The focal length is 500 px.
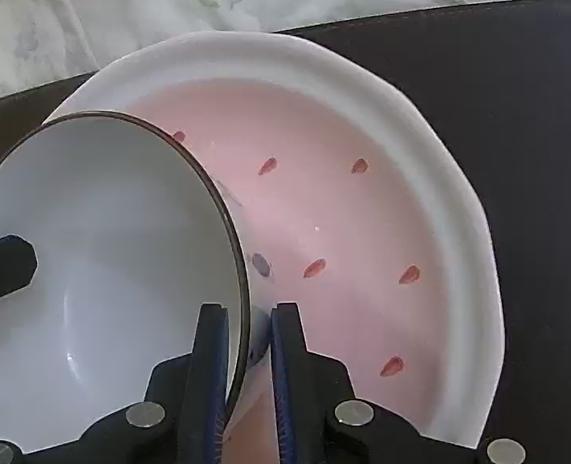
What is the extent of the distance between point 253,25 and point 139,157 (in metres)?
0.10

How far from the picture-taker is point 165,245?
0.518ft

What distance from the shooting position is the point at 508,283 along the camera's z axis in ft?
0.52

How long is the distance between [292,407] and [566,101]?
146 millimetres

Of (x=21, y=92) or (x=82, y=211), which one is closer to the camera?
(x=82, y=211)

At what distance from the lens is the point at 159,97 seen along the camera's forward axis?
17.1cm

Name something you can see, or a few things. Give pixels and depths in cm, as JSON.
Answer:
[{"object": "pink plate", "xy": [348, 222], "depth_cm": 15.8}]

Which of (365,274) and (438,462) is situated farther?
(365,274)

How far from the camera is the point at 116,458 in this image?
0.07 meters

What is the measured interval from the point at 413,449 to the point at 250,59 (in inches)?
4.95

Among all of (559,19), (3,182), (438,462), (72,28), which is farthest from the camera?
(72,28)

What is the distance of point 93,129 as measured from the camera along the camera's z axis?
0.13 metres

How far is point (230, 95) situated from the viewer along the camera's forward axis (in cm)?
16.3

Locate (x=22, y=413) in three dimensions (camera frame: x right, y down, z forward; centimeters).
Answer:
(-8.7, 6.3, 14.2)

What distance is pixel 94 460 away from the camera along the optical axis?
67mm

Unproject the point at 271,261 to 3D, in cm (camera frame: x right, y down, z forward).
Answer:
(-0.5, 1.0, 16.8)

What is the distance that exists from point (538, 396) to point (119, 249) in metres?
0.15

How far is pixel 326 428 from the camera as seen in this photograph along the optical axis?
3.15 inches
